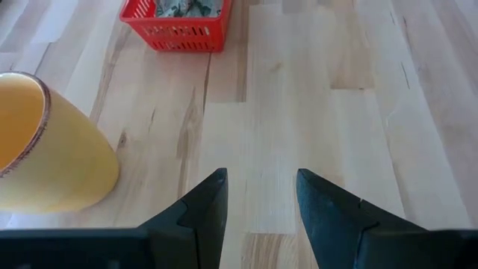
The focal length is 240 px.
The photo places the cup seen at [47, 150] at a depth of 143 mm.
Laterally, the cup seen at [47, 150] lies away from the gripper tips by 126 mm left.
